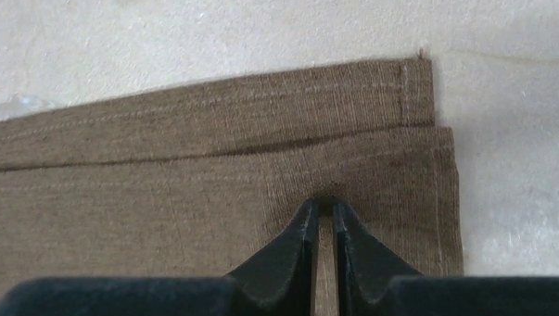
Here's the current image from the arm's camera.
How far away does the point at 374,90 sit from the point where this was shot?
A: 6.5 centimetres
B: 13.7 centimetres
B
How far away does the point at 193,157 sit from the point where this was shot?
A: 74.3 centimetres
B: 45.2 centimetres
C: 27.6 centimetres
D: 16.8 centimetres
D
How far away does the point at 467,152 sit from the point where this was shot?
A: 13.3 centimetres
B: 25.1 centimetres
A
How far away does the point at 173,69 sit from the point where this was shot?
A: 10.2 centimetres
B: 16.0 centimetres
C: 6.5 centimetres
B
